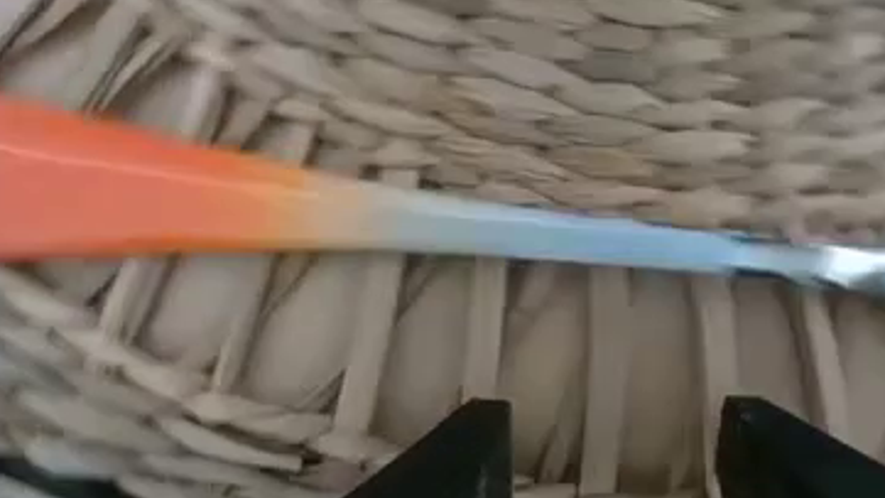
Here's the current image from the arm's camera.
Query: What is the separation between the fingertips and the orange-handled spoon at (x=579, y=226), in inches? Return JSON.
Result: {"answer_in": 1.1}
